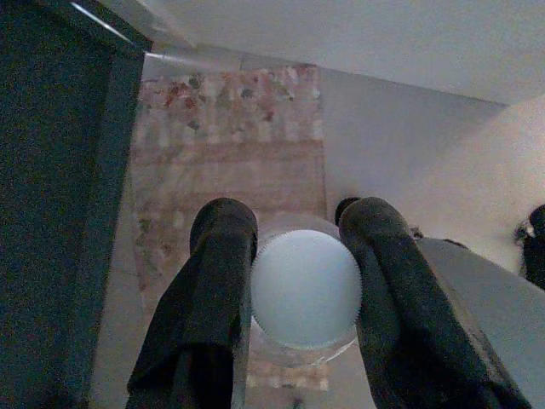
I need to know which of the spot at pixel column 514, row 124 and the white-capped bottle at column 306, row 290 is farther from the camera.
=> The spot at pixel column 514, row 124.
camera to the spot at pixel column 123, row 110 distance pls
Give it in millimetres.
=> 646 mm.
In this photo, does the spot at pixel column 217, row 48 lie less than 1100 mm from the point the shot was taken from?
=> Yes.
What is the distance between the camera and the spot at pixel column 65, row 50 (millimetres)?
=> 500 mm.
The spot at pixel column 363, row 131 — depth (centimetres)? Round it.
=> 61 cm.
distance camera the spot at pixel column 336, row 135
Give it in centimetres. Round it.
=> 62 cm.
